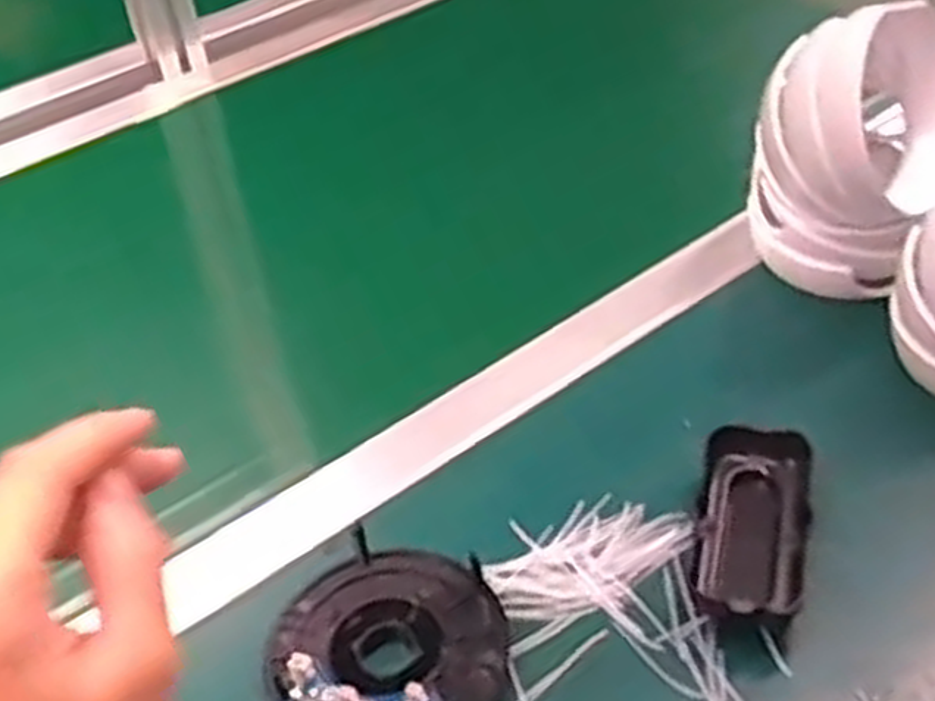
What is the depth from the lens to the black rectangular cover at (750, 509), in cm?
54.4
